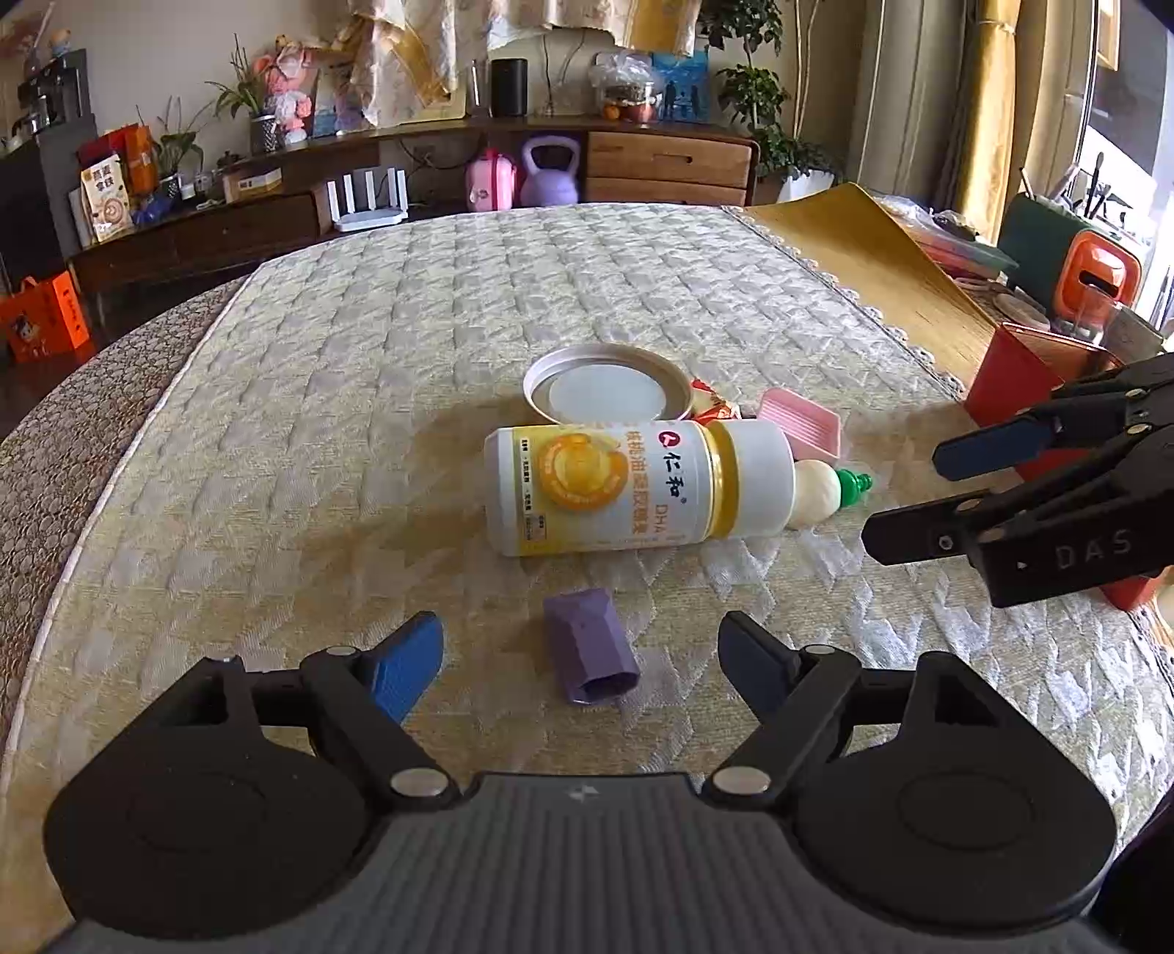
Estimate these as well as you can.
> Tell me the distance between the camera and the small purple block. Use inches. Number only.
6.2
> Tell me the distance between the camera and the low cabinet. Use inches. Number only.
56.1
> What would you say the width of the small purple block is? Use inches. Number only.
0.9
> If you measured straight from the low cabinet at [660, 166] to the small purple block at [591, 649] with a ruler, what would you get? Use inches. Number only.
64.4
